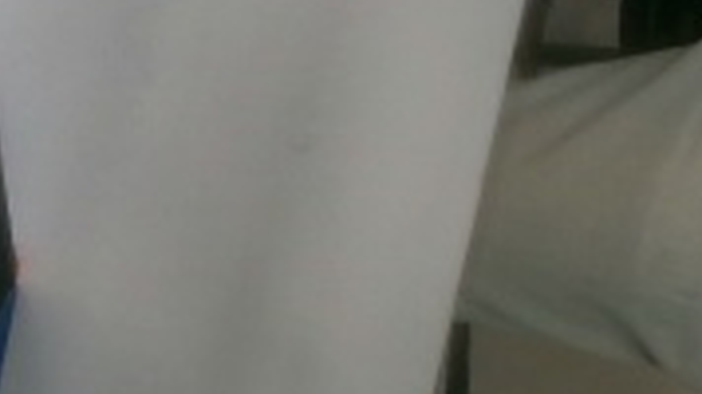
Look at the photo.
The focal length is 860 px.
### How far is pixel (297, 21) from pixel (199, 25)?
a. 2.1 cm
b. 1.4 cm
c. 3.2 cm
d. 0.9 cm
c

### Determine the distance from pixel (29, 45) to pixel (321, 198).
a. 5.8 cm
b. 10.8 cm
b

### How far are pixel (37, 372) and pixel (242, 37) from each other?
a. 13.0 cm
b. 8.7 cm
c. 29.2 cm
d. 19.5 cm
a

